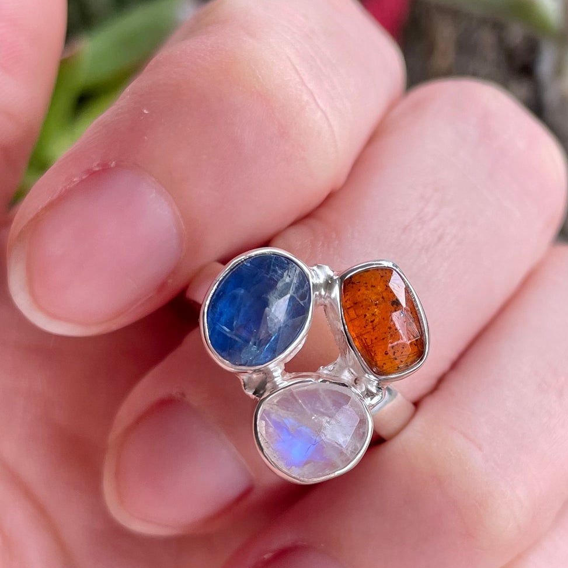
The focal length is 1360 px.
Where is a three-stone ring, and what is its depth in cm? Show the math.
Position in the image: (328, 393)
Edges: (265, 247), (360, 458)
Apparent size = sqrt((360 - 265)^2 + (458 - 247)^2) = 231 px
Real size: about 2.0 cm
Distance from the camera = focal length * real size / apparent size = 1360 * 2.0 / 231 = 11.8 cm
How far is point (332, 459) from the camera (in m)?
0.116
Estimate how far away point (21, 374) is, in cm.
14.1
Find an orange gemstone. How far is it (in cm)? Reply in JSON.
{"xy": [383, 320], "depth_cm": 11.6}
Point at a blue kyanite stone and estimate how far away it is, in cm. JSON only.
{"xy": [258, 310], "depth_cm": 11.3}
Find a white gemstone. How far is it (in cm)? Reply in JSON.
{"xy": [313, 429], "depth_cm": 11.5}
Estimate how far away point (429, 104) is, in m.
0.139
